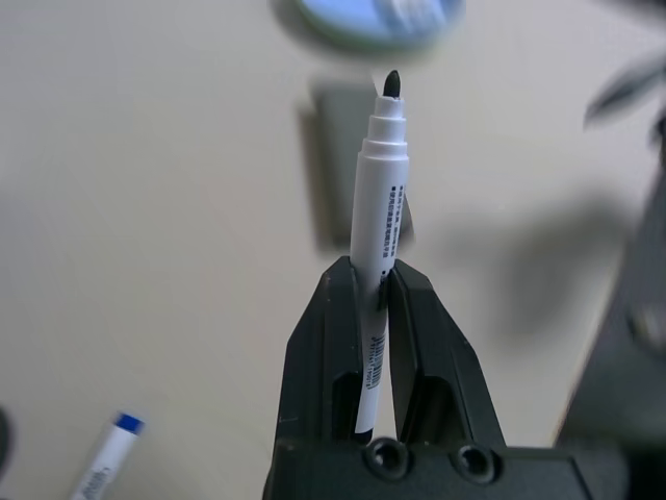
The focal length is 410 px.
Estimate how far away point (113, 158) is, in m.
0.324
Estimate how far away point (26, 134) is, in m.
0.322
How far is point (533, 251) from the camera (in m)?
0.344
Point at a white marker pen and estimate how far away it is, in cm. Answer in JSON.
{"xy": [382, 167], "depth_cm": 10.8}
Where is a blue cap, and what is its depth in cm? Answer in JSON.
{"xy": [130, 424], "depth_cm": 22.9}
